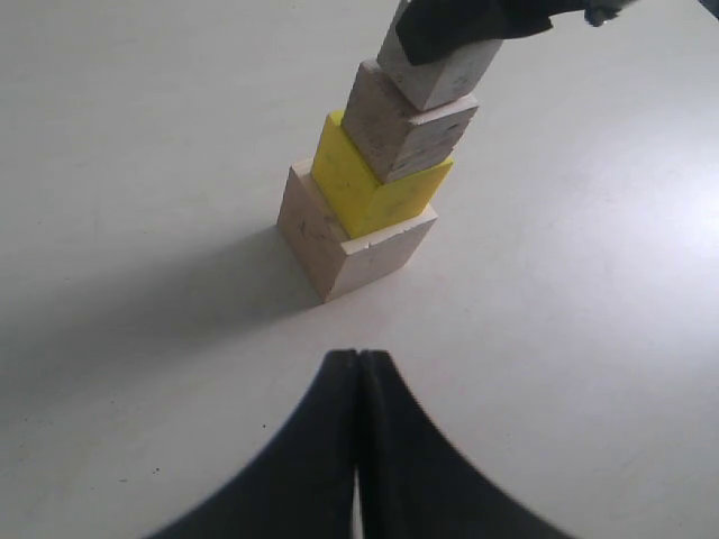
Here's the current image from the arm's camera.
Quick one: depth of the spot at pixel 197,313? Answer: I'd estimate 15.7 in.
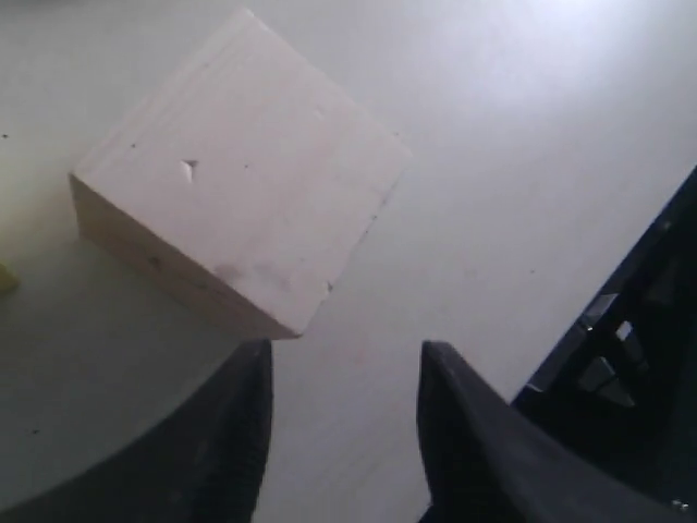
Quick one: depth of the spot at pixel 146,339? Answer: I'd estimate 8.5 in.
